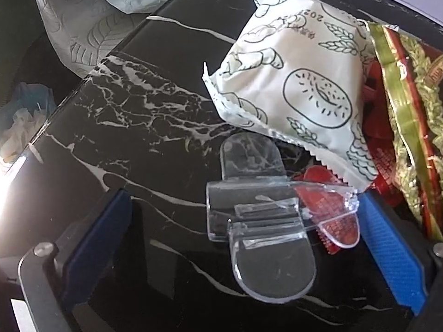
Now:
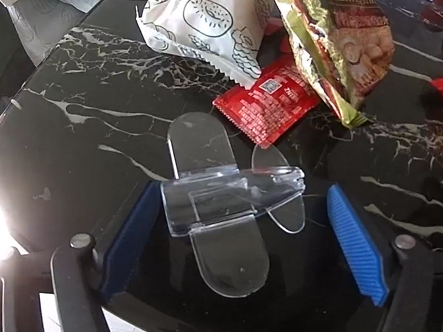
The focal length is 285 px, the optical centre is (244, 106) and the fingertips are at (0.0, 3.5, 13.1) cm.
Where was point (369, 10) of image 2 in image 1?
out of view
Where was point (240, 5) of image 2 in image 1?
[355, 83]
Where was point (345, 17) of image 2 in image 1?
out of view
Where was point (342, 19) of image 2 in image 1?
out of view
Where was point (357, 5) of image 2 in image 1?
out of view
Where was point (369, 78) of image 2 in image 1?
out of view
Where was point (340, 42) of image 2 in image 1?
out of view
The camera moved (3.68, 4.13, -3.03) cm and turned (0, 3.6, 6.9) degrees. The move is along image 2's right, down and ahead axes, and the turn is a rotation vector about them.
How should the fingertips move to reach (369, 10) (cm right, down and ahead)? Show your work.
In image 1: out of view, so can't triangulate
Depth ~ 14.2 cm
Right of the camera ~ 7.0 cm
Down from the camera ~ -5.4 cm
Offset = (right, down, depth) - fingertips = (7.0, -5.4, 14.2) - (0.0, 3.5, 13.1) = (7.0, -8.9, 1.1) cm
Between the fingers? no
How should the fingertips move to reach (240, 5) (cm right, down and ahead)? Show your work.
In image 1: (355, 83)
Lens distortion: small
With the camera's turn undone = (355, 83) rotated by (0, -3.6, -6.9) degrees = (331, 72)
Shift in x = 331 - 240 = 91 px
Pixels from centre = 331 - 244 = 87 px
Depth = (focal length * move right - pixels from centre * move ahead) / shift = (285 * 3.68 - 87 * (-3.03)) / 91 = (1048.8 - (-263.61)) / 91 = 1312.41 / 91 = 14.4 cm
Right of the camera ~ -0.2 cm
Down from the camera ~ -5.4 cm
Offset = (right, down, depth) - fingertips = (-0.2, -5.4, 14.4) - (0.0, 3.5, 13.1) = (-0.2, -8.9, 1.3) cm
Between the fingers? no
